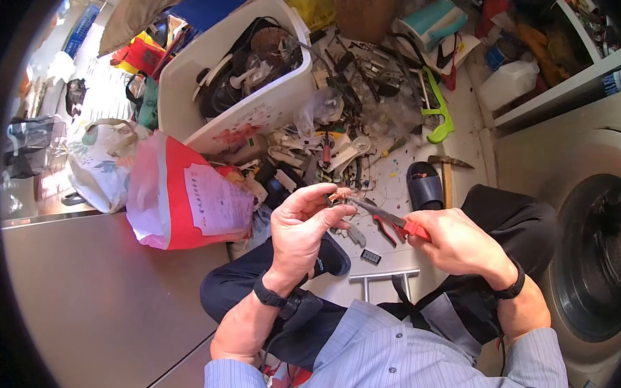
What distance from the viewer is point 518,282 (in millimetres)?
170

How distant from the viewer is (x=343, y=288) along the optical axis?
75.9 centimetres

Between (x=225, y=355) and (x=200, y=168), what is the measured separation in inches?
17.96

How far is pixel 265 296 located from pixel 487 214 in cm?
43.4

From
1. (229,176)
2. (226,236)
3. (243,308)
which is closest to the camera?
(243,308)

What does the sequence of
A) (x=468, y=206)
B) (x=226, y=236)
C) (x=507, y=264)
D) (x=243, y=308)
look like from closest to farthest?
(x=507, y=264)
(x=243, y=308)
(x=468, y=206)
(x=226, y=236)

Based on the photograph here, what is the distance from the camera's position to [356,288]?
0.749m

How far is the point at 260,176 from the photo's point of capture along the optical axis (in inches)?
29.20

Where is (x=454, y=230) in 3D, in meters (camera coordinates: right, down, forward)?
(0.172, 0.045, 0.218)

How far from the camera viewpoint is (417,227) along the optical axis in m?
0.249

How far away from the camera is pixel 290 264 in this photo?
259 millimetres

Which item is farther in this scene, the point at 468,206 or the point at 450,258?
the point at 468,206

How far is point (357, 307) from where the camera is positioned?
16.33 inches

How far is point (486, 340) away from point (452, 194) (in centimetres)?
50.4

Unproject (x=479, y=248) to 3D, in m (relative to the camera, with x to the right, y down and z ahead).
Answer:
(0.202, 0.066, 0.198)

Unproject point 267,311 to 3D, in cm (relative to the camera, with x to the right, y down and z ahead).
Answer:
(-6.8, 17.5, 28.7)

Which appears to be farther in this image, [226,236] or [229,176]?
[229,176]

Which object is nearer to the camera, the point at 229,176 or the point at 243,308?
the point at 243,308

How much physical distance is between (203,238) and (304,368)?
0.379 m

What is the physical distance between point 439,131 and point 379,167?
0.240 m

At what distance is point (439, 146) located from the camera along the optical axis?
64.8 centimetres

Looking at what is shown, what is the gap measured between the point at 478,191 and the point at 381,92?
454 millimetres

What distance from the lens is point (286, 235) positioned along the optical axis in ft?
0.862
